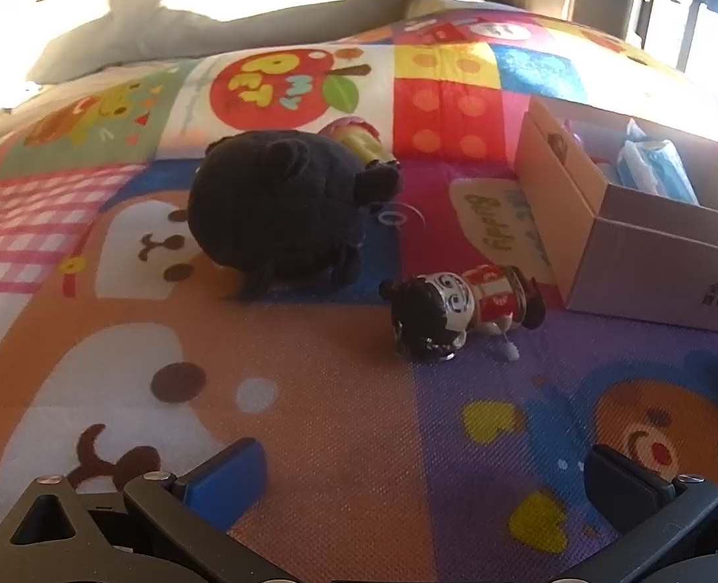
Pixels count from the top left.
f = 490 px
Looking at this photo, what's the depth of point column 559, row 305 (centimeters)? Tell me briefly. Roughly 23.7 centimetres.
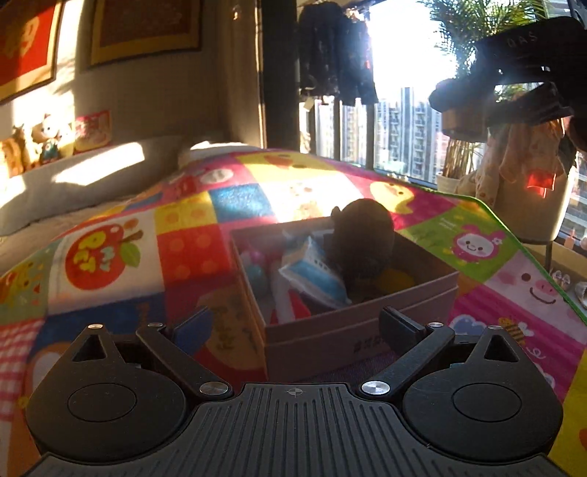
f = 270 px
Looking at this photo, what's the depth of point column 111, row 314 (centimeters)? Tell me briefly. Roughly 28.8 centimetres.
